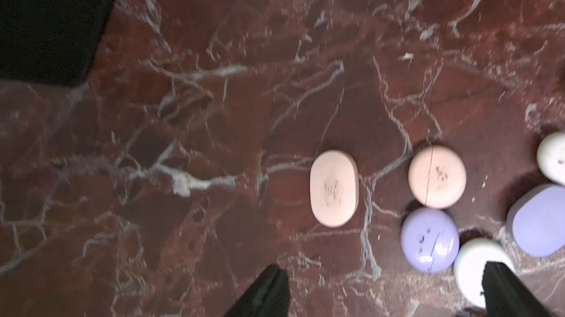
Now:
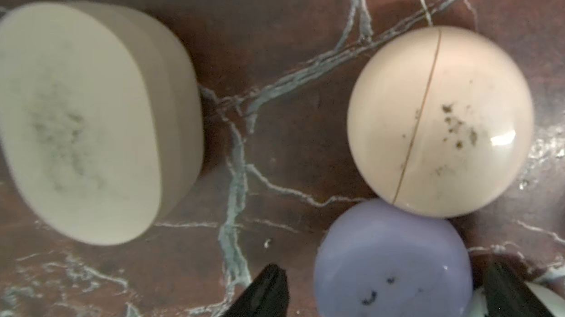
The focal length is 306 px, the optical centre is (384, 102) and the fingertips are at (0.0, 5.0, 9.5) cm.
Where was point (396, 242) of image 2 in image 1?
[428, 217]
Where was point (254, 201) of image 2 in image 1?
[374, 218]
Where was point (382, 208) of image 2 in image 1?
[422, 208]
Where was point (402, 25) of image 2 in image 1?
[421, 146]
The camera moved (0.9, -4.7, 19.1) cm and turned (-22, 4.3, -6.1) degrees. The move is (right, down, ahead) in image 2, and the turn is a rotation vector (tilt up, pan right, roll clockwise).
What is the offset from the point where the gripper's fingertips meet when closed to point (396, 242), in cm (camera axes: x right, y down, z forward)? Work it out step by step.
Same point in image 1: (428, 217)
Lens distortion: small, but non-square pixels can throw off triangulation
Depth ≈ 8.7 cm
Right of the camera ≈ 0.3 cm
Down from the camera ≈ 3.7 cm
Offset = (right, down, depth) - fingertips = (0.3, 3.7, 8.7) - (0.0, 5.0, 9.5) = (0.3, -1.3, -0.8) cm
Is that point where the fingertips would close? maybe
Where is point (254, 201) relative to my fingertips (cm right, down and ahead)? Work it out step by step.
Same point in image 1: (374, 218)
Lens distortion: small, but non-square pixels can throw off triangulation
Depth ≈ 10.6 cm
Right of the camera ≈ -4.5 cm
Down from the camera ≈ 3.2 cm
Offset = (right, down, depth) - fingertips = (-4.5, 3.2, 10.6) - (0.0, 5.0, 9.5) = (-4.5, -1.8, 1.1) cm
Is that point where the fingertips would close? no
